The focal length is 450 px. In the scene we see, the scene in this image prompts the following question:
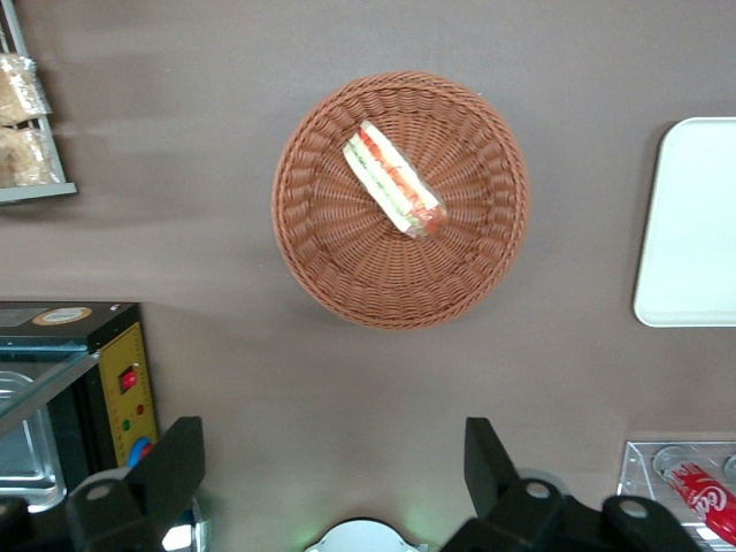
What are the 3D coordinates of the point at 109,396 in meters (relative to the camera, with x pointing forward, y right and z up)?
(0.527, -0.311, -0.136)

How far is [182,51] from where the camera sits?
0.517 m

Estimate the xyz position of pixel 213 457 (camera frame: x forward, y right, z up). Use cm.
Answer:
(67.8, -24.1, -26.8)

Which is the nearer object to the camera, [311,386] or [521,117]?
[521,117]

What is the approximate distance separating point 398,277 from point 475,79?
0.254 metres

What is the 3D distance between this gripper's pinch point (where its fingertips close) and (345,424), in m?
0.522

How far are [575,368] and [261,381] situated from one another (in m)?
0.447

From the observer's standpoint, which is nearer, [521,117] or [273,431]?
[521,117]

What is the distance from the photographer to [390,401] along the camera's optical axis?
2.125ft

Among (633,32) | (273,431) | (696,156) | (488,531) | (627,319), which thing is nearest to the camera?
(488,531)

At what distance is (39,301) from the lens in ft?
1.961

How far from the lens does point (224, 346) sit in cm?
62.5

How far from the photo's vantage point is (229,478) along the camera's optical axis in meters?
0.689

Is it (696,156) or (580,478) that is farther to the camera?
(580,478)

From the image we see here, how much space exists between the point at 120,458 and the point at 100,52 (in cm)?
48.9

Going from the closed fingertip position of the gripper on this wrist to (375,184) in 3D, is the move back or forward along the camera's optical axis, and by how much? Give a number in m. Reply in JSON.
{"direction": "forward", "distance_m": 0.303}

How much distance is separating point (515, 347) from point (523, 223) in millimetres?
195

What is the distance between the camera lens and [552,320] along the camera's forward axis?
60.8cm

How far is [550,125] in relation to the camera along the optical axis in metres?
0.537

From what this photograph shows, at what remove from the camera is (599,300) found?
600mm

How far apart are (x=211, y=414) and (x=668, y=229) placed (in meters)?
0.678

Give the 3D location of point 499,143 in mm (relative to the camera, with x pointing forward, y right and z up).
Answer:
(491, 142, 153)

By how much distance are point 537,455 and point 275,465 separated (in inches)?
15.71

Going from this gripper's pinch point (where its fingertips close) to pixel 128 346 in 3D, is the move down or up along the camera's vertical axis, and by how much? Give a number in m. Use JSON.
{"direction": "down", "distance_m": 0.031}

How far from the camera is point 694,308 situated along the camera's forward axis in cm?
59.9

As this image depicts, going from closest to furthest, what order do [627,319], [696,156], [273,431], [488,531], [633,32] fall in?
1. [488,531]
2. [633,32]
3. [696,156]
4. [627,319]
5. [273,431]

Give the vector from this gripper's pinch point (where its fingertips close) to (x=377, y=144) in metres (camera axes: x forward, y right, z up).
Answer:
(0.320, 0.019, 0.202)
